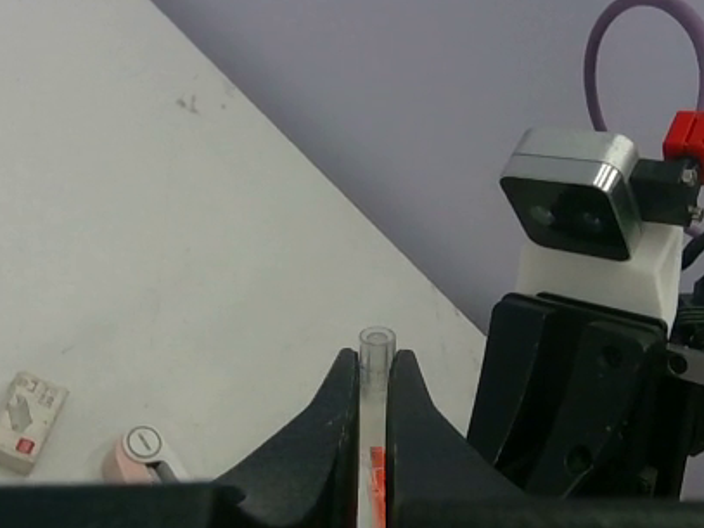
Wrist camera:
distance camera the surface at (x=182, y=179)
Use centimetres. Roughly is fine. Return JSON. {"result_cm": 64}
distance camera the surface at (x=286, y=236)
Use centimetres. Roughly is fine. Return JSON. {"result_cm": 68}
distance camera the surface at (x=512, y=452)
Use centimetres. Roughly is fine. Return JSON. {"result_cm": 22}
distance camera the surface at (x=433, y=385)
Use centimetres. Roughly is fine. Return JSON. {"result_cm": 66}
